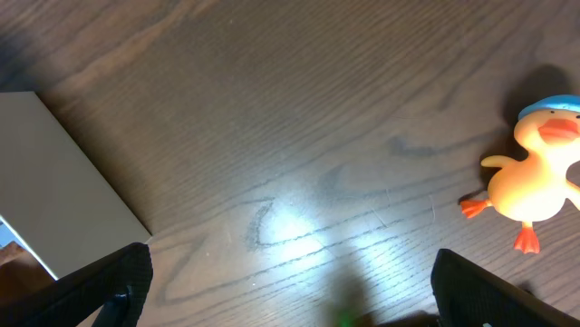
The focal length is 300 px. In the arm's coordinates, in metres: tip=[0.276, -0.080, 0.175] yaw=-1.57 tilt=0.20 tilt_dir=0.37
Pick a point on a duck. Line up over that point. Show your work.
Duck: at (530, 187)
Spot straight below the gripper: (302, 150)
Error right in the image ≈ 0.181 m
Error up in the image ≈ -0.016 m
Image right, in the arm's axes = (cos(yaw), sin(yaw)) = (cos(-1.57), sin(-1.57)) = (0.001, -1.000)
Image up, in the arm's axes = (-sin(yaw), cos(yaw)) = (1.000, 0.001)
Move = error right × image right + error up × image up = 0.181 × (0.001, -1.000) + (-0.016) × (1.000, 0.001) = (-0.016, -0.181) m
Target = tip + move = (0.276, -0.080) + (-0.016, -0.181) = (0.260, -0.261) m
Distance to move = √((-0.016)² + (-0.181)²) = 0.182 m
Lined up to begin with (within 0.02 m)? 0.182 ≥ 0.02, so no
